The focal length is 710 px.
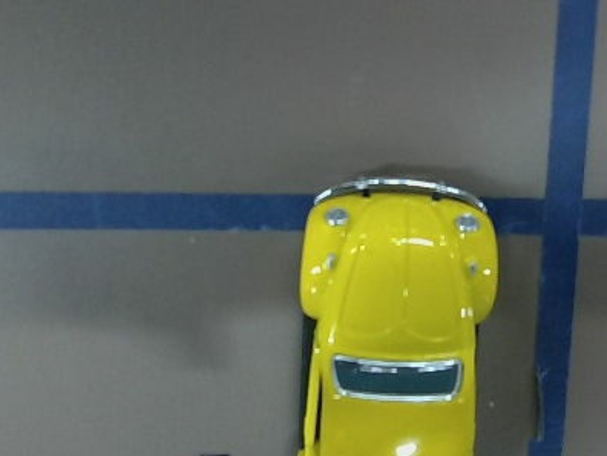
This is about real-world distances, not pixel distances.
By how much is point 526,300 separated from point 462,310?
0.035 meters

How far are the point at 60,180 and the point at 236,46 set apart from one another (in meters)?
0.057

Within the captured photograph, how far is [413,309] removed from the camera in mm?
160

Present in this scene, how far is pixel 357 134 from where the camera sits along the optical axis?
181mm

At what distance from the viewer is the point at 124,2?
0.582 ft

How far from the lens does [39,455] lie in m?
0.205

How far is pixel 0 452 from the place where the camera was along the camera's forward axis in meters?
0.206

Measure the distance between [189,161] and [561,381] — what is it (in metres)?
0.117

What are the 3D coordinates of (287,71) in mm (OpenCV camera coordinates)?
(-4, -39, 178)

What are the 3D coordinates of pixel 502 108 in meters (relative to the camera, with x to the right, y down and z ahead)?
(0.051, -0.031, 0.177)

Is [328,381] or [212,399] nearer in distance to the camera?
[328,381]

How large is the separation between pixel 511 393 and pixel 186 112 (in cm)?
11.6

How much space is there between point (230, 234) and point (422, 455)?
7.4 centimetres

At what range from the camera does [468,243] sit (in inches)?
6.47

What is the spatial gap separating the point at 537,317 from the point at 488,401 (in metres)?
0.028

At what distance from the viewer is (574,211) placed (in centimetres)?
18.1

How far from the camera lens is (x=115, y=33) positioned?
0.179 metres

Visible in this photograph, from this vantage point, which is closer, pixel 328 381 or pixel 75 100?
pixel 328 381

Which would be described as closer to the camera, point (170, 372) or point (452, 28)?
point (452, 28)

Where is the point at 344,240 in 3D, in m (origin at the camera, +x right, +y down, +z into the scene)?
(0.010, 0.003, 0.167)

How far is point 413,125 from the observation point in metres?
0.179
